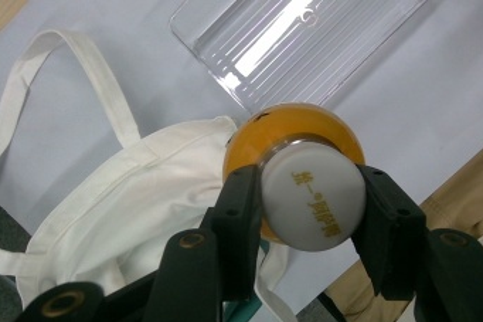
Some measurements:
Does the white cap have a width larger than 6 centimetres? No.
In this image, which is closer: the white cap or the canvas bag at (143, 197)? Should be the white cap.
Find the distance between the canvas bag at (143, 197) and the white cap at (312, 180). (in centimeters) That's roughly 26.7 centimetres.
